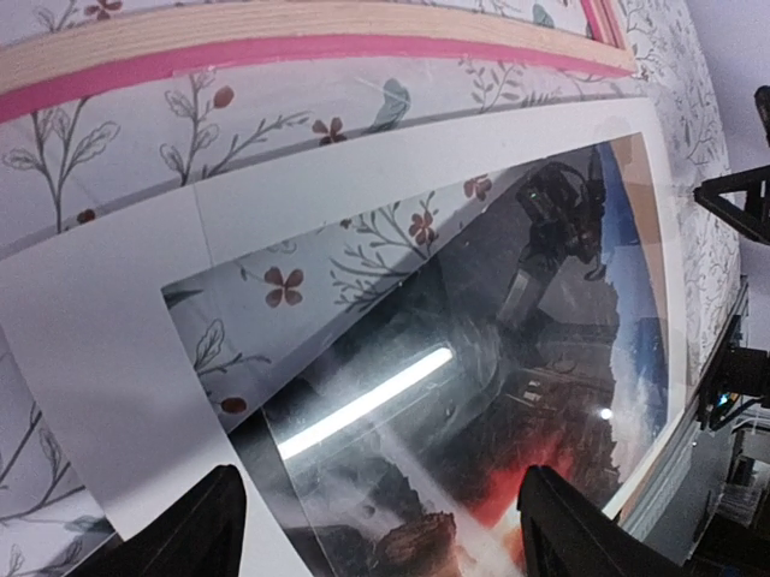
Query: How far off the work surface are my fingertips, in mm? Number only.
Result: 49
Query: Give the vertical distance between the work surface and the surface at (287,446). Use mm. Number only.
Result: 0
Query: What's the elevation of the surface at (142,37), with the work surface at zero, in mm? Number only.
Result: 15
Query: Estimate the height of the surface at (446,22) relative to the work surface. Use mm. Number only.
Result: 17
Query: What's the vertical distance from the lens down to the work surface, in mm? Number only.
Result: 127
